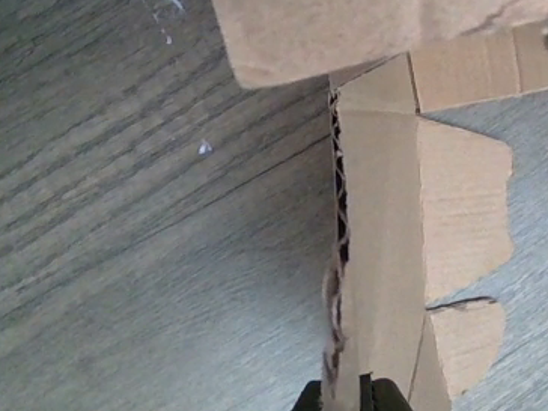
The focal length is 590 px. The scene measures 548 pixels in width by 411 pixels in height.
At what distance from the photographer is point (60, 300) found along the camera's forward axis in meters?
0.264

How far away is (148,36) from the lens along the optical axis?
0.254 m

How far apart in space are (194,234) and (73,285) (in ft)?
0.181

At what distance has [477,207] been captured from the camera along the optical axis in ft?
0.881

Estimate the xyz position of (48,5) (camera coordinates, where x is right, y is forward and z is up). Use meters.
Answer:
(-0.091, 0.250, 0.082)

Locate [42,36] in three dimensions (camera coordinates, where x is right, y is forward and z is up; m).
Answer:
(-0.093, 0.252, 0.069)

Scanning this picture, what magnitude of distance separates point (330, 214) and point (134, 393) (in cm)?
11.7

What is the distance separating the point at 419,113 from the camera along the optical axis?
0.262 meters

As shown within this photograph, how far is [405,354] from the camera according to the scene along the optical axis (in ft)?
0.873

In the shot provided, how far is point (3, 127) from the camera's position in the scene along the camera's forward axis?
255mm

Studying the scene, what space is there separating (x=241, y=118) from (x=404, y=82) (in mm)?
72

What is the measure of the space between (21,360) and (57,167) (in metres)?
0.084

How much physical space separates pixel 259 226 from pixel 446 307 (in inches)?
3.79

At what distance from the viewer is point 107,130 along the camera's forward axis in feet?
0.843

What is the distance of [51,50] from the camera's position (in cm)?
25.2

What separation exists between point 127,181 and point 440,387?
173 mm

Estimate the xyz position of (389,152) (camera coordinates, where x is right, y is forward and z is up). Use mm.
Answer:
(50, 250, 23)

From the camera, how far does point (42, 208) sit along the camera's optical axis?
259 millimetres
